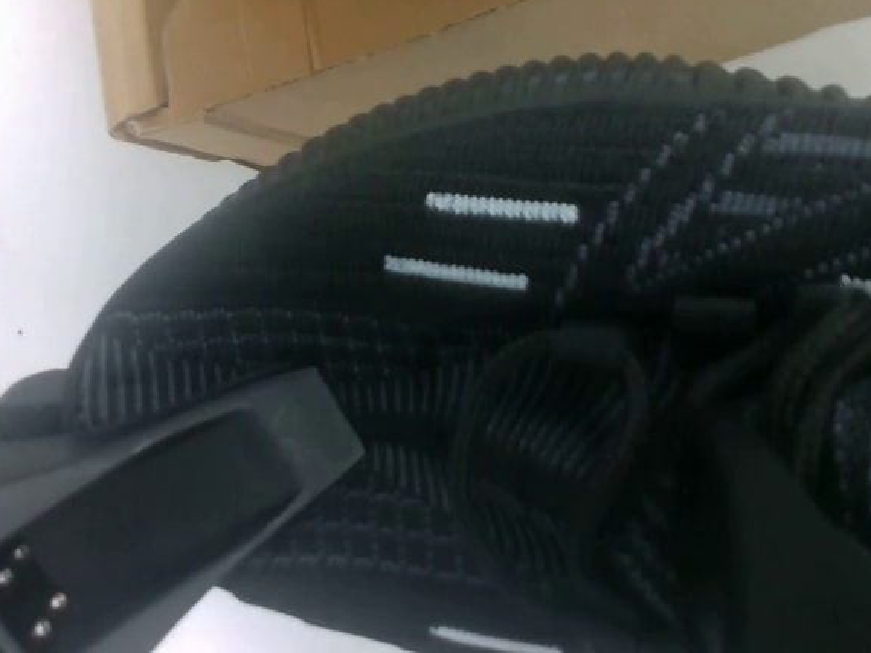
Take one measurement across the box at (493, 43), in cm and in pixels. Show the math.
Actual size ≈ 22.7 cm
Edges: (99, 43), (777, 43)
Apparent size = 777 - 99 = 678 px
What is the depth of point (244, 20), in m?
0.36
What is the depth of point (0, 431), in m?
0.20
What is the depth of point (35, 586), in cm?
16.7
